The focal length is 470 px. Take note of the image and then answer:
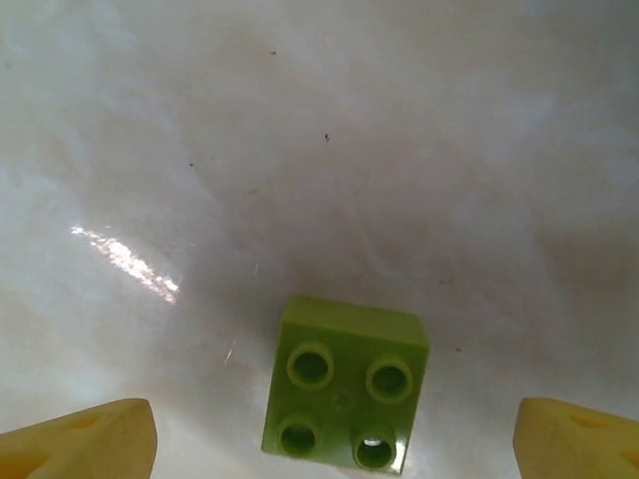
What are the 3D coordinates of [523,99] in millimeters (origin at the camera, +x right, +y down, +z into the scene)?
(46, -32, 104)

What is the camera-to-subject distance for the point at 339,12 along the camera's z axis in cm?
10.3

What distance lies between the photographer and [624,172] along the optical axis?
0.105m

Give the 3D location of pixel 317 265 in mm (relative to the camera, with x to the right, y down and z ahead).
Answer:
(0, 6, 113)

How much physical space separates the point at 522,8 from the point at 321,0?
1.74 inches

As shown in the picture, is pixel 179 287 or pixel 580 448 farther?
pixel 179 287

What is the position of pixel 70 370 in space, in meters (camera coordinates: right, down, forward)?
(-0.065, 0.034, 0.122)

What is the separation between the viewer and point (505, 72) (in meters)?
0.103

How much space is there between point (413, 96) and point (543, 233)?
0.146ft

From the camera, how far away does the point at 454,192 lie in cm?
10.8

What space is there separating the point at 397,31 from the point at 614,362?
95 millimetres

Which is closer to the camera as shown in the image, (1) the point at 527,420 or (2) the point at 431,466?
(1) the point at 527,420

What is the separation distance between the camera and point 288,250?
11.3cm

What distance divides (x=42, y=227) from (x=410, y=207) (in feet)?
0.296

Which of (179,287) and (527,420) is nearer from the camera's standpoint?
(527,420)

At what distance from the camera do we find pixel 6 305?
0.393 ft

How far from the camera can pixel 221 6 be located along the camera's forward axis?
0.105m

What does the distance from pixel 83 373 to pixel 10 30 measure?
85 millimetres

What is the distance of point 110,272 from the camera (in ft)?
0.383

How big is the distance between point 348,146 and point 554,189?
49 mm

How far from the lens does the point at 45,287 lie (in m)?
0.118
